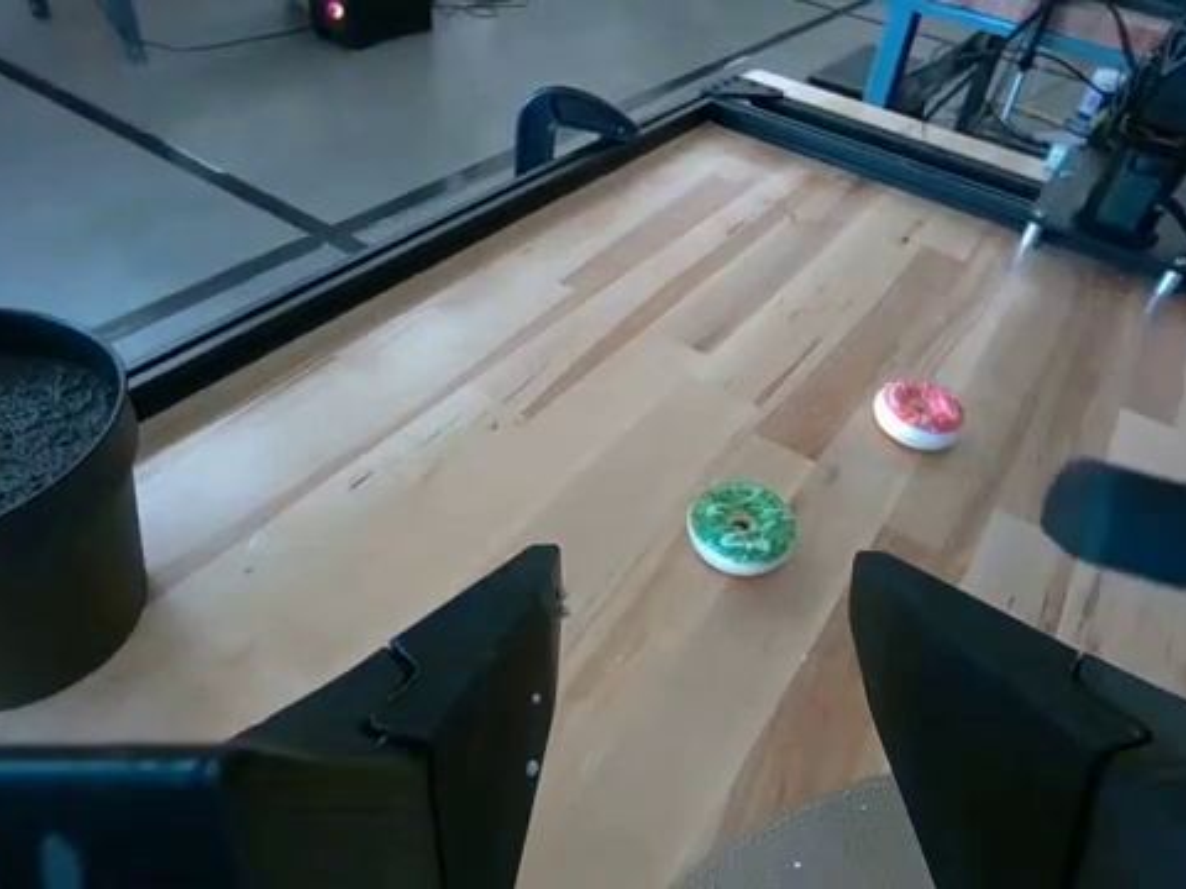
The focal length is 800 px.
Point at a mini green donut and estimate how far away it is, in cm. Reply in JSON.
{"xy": [740, 517], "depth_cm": 36.0}
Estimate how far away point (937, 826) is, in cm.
8.4
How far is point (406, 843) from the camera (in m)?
0.053
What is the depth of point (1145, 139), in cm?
59.0
